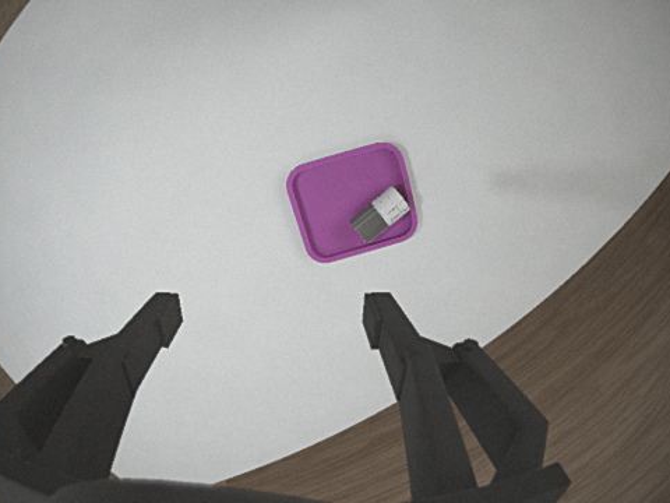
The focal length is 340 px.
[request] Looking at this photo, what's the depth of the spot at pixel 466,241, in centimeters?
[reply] ~42 centimeters
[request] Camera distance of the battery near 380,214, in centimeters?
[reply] ~36 centimeters
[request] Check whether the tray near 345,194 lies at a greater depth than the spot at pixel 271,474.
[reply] no
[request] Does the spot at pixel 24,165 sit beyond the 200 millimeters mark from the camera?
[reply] yes
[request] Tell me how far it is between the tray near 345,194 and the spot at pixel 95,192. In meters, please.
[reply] ~0.32 meters
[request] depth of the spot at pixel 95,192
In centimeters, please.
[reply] ~36 centimeters
